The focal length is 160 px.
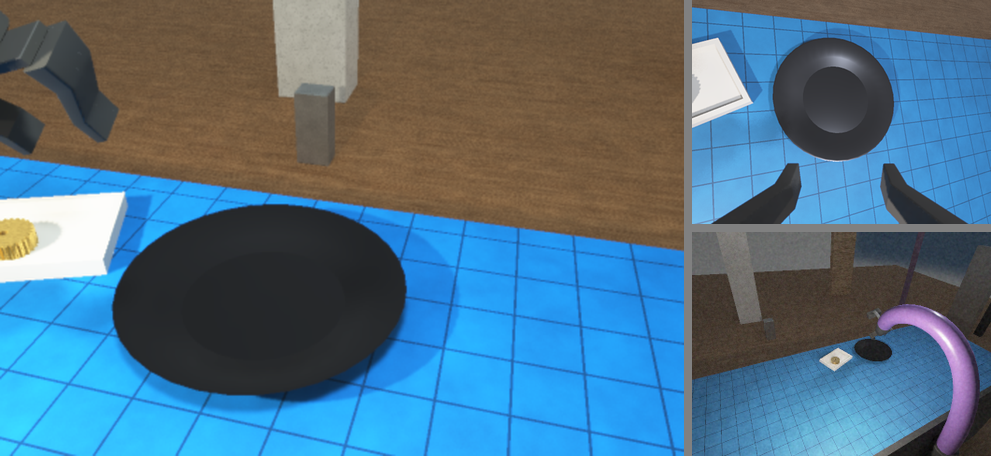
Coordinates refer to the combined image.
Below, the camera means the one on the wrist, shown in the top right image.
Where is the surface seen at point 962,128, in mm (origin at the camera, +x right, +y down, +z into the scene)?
(315, 42, 413)

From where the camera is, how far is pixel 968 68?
0.454m

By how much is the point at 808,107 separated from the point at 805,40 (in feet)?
0.440

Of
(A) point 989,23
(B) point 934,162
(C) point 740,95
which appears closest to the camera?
(C) point 740,95

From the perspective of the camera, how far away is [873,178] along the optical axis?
315mm

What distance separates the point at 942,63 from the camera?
0.424 metres

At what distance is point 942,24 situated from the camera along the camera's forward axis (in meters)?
1.458

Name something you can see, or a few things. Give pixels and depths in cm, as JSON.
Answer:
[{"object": "plate", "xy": [832, 99], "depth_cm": 30.8}]

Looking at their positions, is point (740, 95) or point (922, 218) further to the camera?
point (740, 95)

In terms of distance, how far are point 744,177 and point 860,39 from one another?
34.2 centimetres

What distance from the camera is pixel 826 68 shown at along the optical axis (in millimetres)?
312

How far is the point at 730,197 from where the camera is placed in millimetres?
238

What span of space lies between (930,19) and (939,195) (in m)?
1.569

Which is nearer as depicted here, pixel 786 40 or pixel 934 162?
pixel 786 40

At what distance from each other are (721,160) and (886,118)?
0.952 ft

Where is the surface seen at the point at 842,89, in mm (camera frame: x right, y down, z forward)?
(3, -45, 317)

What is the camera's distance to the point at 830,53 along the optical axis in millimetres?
310

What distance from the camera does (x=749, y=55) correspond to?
0.275 metres
